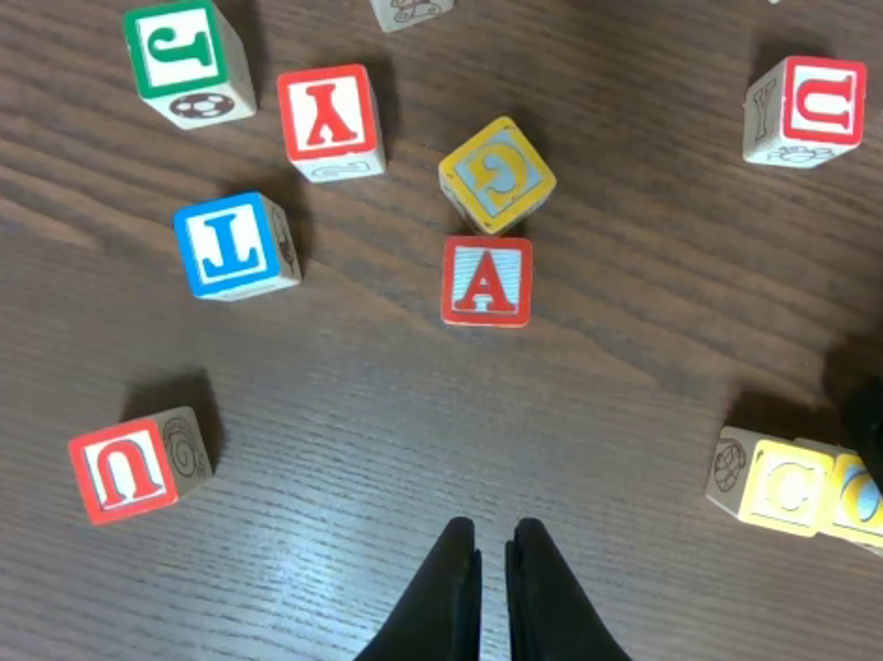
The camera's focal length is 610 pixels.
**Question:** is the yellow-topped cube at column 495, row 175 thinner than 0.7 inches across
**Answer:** No.

